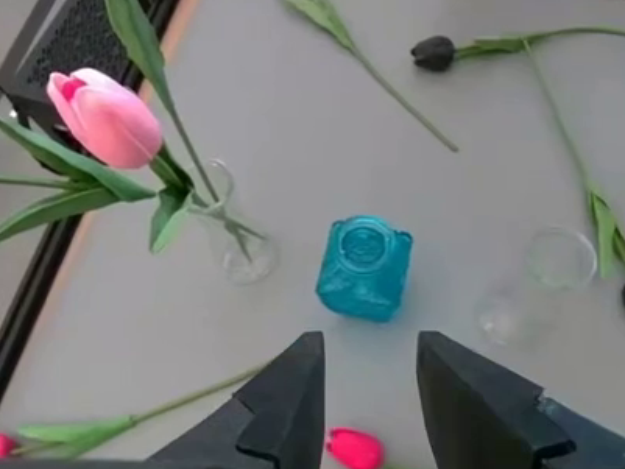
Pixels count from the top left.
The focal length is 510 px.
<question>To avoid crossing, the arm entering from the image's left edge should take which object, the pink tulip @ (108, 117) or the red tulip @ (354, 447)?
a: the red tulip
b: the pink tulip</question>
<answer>b</answer>
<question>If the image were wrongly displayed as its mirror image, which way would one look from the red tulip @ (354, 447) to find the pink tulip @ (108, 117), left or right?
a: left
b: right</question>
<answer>b</answer>
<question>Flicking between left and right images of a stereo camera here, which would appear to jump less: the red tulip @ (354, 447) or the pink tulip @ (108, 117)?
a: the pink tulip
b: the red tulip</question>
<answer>b</answer>
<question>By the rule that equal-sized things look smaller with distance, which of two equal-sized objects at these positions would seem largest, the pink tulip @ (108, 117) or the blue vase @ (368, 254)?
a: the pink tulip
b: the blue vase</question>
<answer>a</answer>
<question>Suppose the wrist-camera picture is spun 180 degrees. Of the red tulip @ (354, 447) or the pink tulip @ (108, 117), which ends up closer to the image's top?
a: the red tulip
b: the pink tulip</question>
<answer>a</answer>
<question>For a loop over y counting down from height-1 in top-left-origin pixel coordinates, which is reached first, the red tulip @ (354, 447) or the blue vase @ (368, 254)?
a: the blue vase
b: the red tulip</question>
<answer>b</answer>
